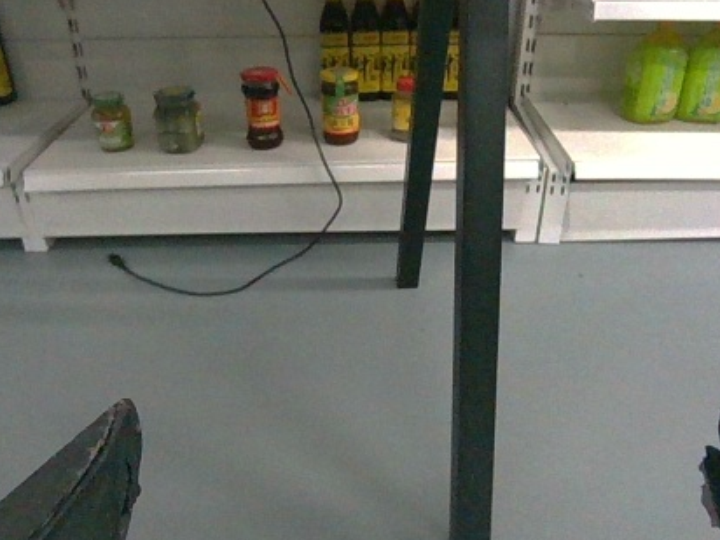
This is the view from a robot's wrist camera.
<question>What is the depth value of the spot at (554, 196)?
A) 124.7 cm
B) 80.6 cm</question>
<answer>A)</answer>
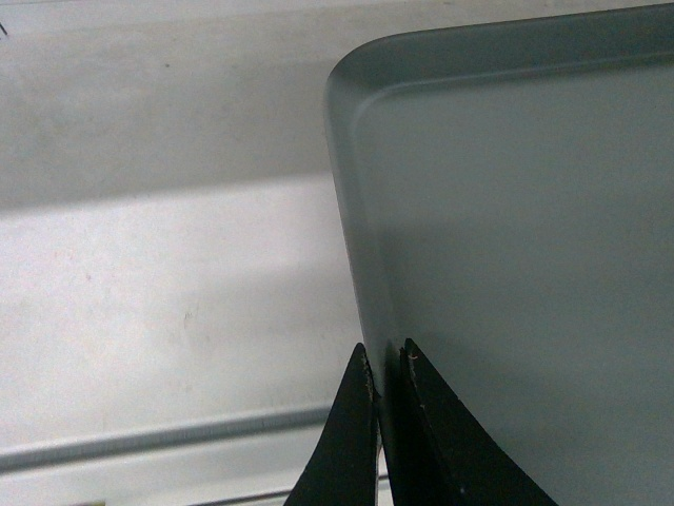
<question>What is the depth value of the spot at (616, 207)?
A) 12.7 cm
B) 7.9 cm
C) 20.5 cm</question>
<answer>A)</answer>
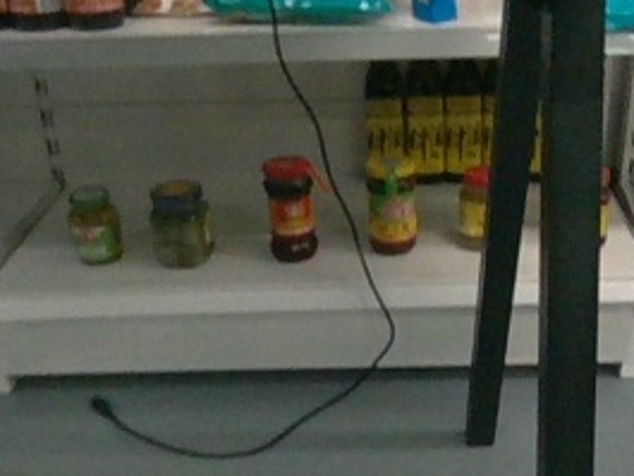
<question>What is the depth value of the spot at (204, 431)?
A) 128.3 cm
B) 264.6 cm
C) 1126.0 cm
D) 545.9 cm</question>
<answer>A)</answer>
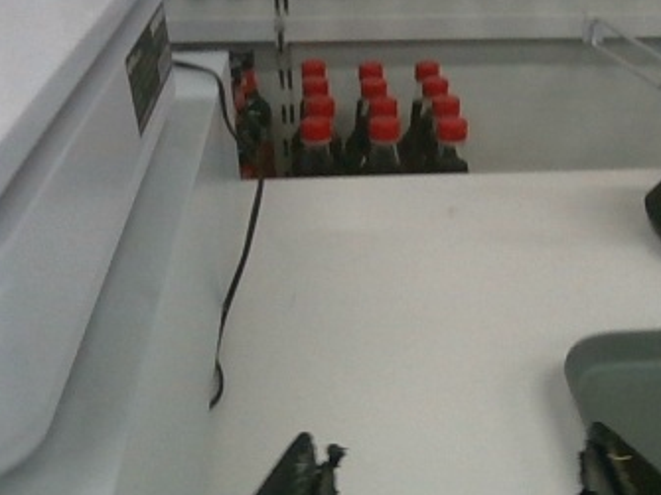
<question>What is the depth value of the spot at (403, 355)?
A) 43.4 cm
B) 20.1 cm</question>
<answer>A)</answer>
